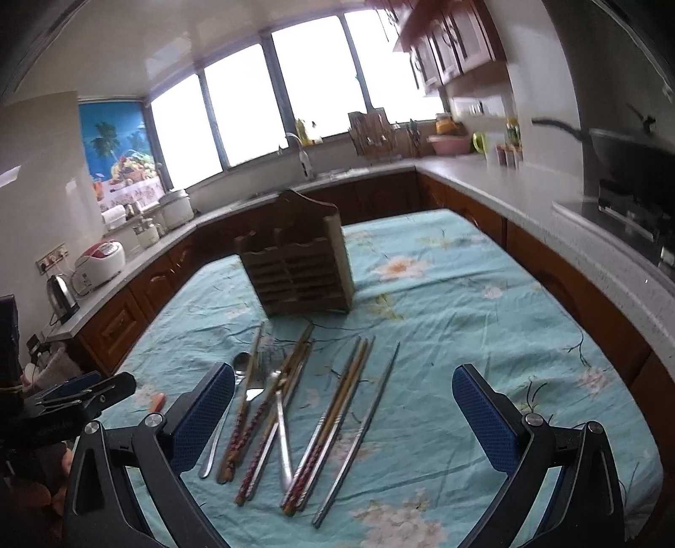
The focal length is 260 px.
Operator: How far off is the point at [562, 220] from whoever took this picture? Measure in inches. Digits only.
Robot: 14.6
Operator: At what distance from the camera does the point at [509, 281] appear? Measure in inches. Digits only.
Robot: 13.5
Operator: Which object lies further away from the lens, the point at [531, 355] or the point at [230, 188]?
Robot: point at [230, 188]
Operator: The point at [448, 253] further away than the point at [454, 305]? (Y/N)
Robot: Y
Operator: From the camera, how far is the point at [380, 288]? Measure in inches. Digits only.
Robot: 15.9
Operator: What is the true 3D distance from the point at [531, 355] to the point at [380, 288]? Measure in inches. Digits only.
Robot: 9.7
